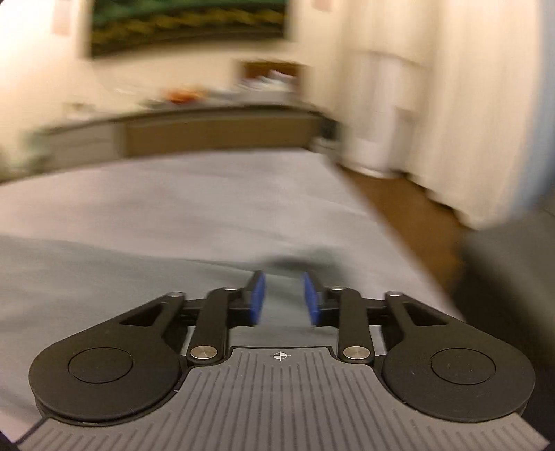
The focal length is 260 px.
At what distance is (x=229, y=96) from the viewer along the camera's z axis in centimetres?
128.3

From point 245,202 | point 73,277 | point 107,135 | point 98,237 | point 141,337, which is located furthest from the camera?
point 107,135

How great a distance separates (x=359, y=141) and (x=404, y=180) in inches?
16.32

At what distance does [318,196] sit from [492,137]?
45.87 inches

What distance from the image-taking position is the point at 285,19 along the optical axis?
1.118 m

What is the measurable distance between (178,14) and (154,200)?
135.4 centimetres

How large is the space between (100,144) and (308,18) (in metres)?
1.407

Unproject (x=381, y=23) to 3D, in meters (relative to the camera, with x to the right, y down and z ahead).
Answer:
(0.517, -1.063, 0.988)

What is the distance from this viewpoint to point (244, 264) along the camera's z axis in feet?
0.805

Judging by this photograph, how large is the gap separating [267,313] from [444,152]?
1.405m

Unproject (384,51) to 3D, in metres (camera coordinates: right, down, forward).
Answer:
(0.529, -0.905, 1.061)

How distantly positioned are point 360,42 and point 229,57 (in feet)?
2.511

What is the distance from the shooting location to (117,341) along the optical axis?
0.055 metres

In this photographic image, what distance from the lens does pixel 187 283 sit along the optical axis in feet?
0.714

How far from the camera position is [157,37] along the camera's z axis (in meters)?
1.044

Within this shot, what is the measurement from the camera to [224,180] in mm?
392

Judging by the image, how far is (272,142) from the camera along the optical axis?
1276mm

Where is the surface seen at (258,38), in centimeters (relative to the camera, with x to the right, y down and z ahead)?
(-14.4, -105.2, 118.8)

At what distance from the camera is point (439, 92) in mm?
1057

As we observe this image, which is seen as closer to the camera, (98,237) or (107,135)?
(98,237)

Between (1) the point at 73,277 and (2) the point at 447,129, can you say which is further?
(2) the point at 447,129

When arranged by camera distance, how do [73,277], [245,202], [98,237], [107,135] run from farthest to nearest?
[107,135] → [245,202] → [98,237] → [73,277]

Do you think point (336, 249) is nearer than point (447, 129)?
Yes
